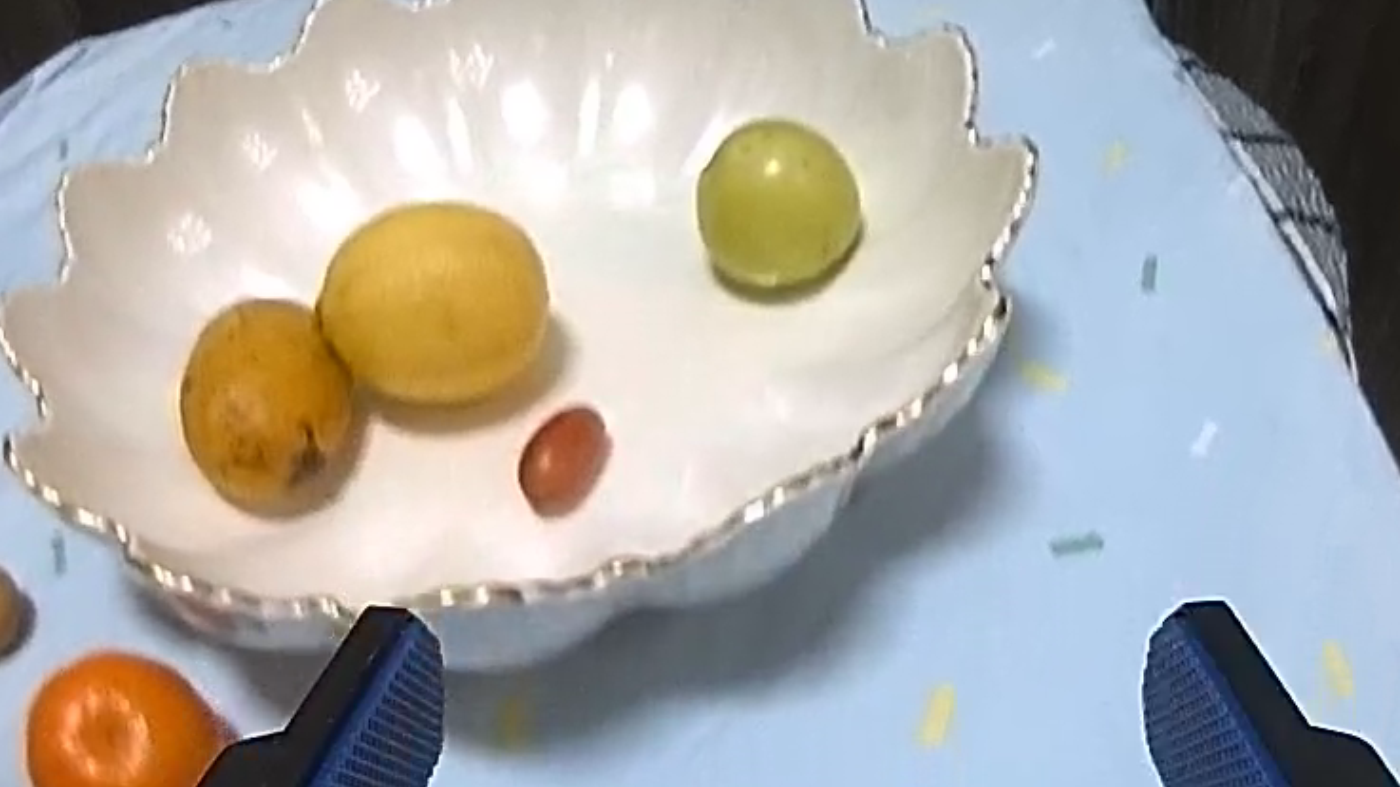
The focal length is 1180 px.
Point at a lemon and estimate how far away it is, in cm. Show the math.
Pixel: (432, 295)
Edge pixels: (434, 202), (434, 403)
Apparent size = 403 − 202 = 201 px
Actual size ≈ 5.2 cm
Depth = focal length × actual size / apparent size = 1180 × 5.2 / 201 = 30.5 cm
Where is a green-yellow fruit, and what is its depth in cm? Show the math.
Pixel: (779, 192)
Edge pixels: (761, 119), (795, 289)
Apparent size = √((795 − 761)² + (289 − 119)²) = 173 px
Actual size ≈ 4.9 cm
Depth = focal length × actual size / apparent size = 1180 × 4.9 / 173 = 33.4 cm
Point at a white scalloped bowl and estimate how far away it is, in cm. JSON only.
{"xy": [559, 99], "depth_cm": 40.0}
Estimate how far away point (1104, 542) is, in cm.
28.0
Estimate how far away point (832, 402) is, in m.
0.30
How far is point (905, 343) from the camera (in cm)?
30.4
